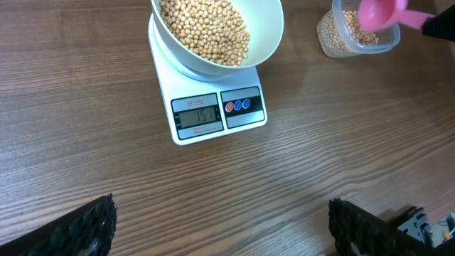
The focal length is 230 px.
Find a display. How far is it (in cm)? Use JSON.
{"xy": [195, 117], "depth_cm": 31.5}
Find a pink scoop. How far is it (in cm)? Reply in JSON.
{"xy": [381, 13], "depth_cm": 40.2}
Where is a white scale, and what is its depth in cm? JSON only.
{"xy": [215, 107], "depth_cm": 32.8}
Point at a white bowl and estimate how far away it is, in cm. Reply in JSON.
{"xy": [261, 11], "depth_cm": 32.0}
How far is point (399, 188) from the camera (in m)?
0.485
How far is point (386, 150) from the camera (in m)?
0.489
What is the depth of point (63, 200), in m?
0.256
